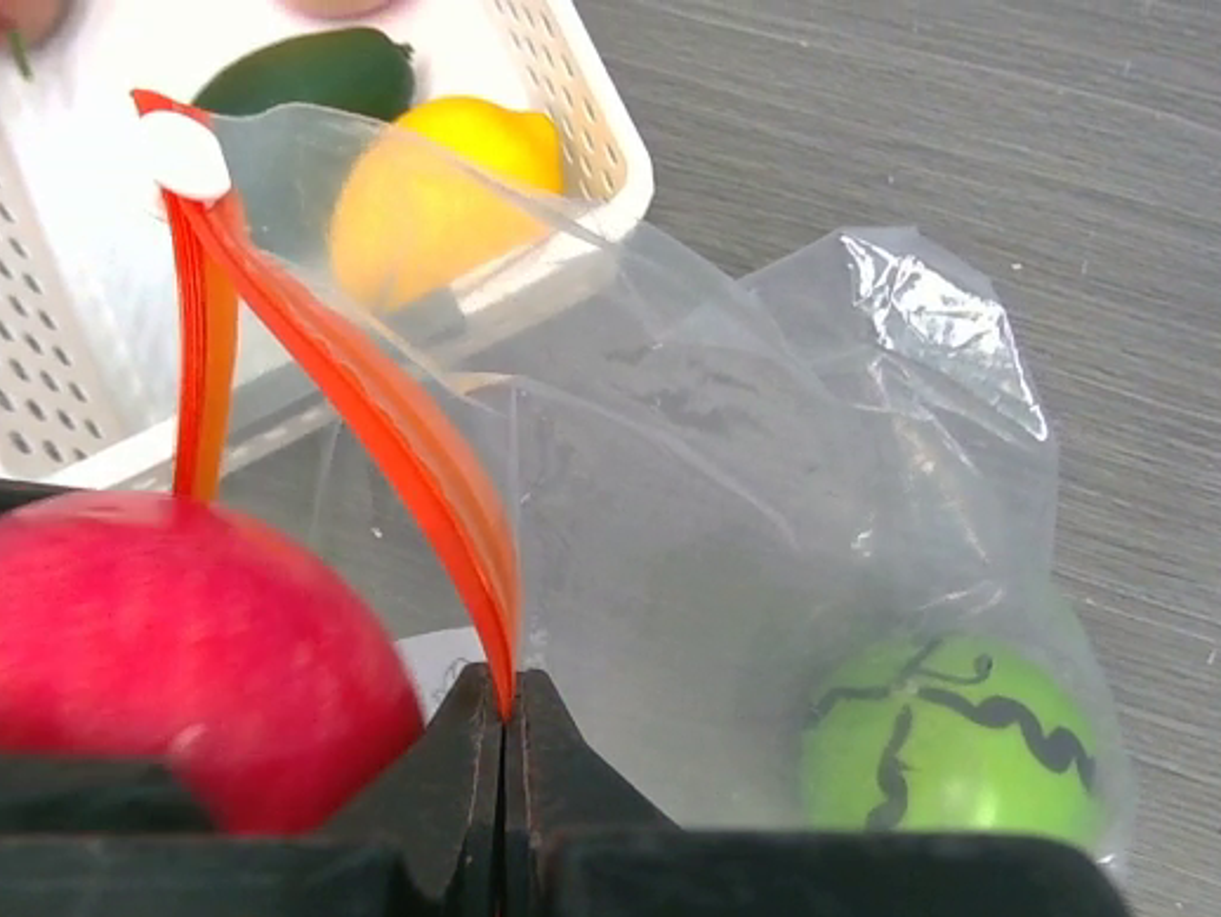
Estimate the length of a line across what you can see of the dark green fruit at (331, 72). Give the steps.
Physical span ≈ 6.2 cm
Opposite edges: (224, 68), (412, 76)
Span in pixels = √((412 - 224)² + (76 - 68)²) = 188 px
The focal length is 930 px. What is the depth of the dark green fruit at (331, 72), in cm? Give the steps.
Depth = focal length · physical span / span in pixels = 930 · 6.2 / 188 = 30.7 cm
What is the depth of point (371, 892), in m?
0.037
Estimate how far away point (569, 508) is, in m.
0.332
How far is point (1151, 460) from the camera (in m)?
0.315
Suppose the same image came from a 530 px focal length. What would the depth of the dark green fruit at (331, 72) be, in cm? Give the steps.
Depth = focal length · physical span / span in pixels = 530 · 6.2 / 188 = 17.5 cm
